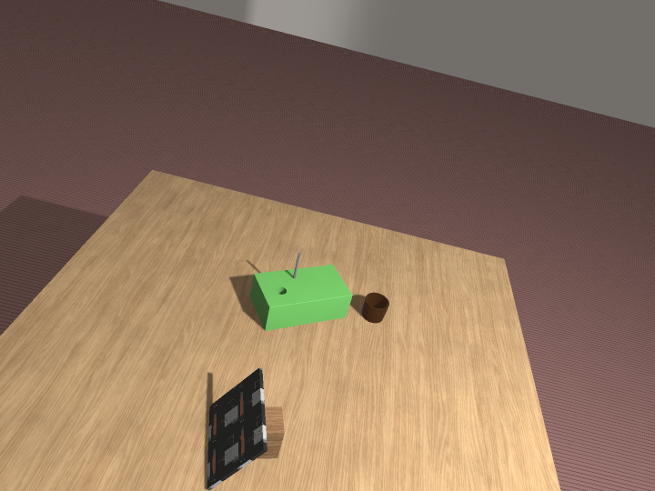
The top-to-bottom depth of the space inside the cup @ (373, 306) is 32 millimetres.
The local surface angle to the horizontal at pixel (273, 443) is 90°.
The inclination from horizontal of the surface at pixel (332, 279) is 0°.
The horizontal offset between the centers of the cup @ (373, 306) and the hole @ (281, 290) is 184 millimetres.
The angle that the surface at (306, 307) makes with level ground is 90°.
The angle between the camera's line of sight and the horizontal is 35°.
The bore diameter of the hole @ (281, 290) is 20 millimetres.
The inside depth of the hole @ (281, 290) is 15 millimetres.
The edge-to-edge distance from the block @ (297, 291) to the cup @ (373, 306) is 32 millimetres.
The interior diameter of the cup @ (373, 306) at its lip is 41 millimetres.
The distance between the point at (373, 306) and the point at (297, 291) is 171 millimetres.
